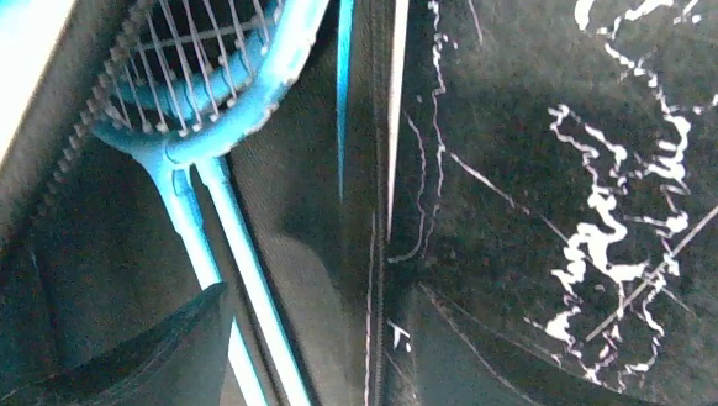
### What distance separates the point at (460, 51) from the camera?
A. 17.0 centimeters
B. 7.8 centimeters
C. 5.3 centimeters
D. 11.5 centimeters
D. 11.5 centimeters

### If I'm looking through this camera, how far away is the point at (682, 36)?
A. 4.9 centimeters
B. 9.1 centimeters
B. 9.1 centimeters

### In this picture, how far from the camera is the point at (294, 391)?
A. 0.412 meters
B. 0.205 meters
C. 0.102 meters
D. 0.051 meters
B. 0.205 meters

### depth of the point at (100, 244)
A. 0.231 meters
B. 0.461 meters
A. 0.231 meters

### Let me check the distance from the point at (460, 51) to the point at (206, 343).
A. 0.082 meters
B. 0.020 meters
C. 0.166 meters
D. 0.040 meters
A. 0.082 meters

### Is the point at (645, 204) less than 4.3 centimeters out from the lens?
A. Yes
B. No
B. No

